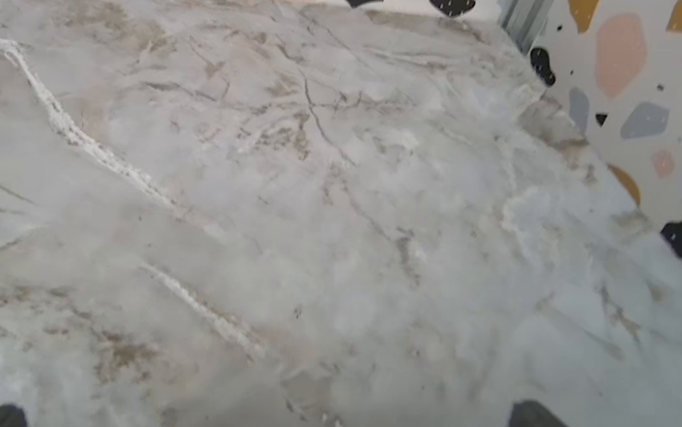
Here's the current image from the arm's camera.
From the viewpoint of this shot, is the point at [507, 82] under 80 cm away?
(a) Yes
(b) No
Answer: a
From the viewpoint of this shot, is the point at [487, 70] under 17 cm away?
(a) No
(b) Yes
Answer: a
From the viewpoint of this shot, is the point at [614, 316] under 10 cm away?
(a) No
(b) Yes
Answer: a
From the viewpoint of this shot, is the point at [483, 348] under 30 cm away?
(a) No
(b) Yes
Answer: b
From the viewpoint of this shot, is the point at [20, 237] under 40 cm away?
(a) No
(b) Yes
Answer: b
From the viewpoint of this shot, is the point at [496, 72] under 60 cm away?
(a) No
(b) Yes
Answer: b
